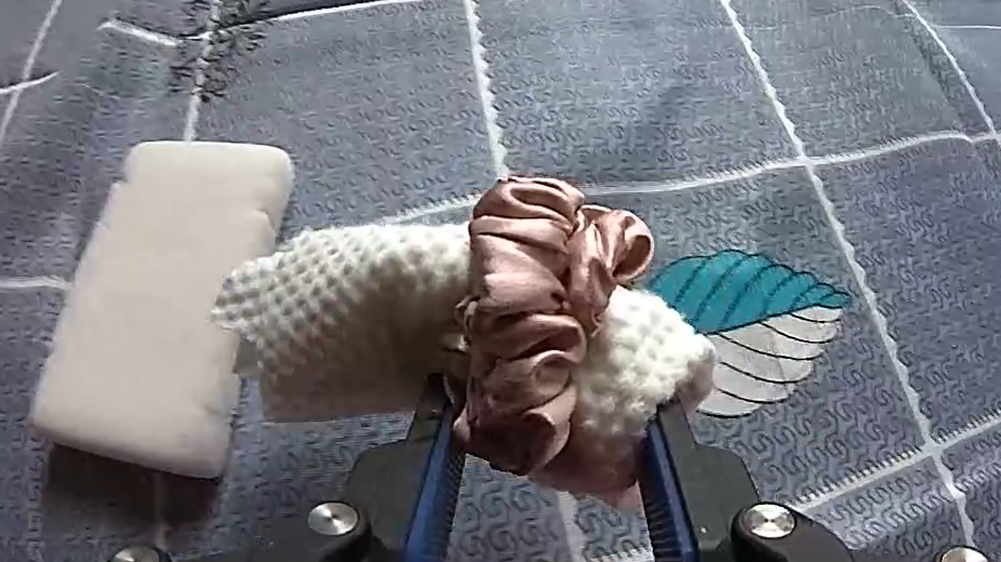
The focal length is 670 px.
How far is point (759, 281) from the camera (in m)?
0.189
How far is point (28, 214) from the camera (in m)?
0.179
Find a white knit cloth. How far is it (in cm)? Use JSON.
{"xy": [344, 319], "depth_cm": 11.3}
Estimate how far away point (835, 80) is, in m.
0.242
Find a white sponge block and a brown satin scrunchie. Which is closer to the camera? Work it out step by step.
White sponge block: at (139, 382), depth ≈ 14.0 cm
Brown satin scrunchie: at (548, 265), depth ≈ 11.2 cm
Compare the depths: 11.2 < 14.0
Answer: brown satin scrunchie
